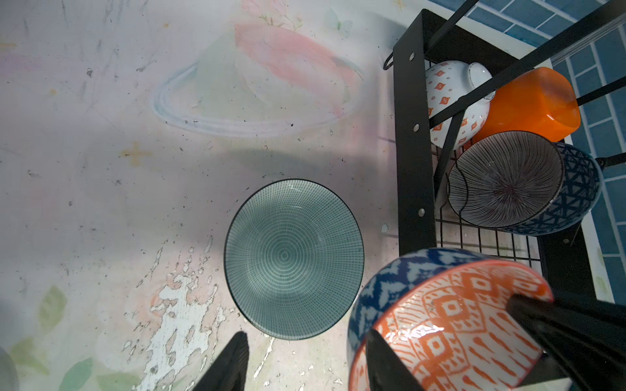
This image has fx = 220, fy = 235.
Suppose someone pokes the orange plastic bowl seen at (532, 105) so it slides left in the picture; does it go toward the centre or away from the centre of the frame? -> toward the centre
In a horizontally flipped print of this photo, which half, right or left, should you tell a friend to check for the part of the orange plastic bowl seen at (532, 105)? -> left
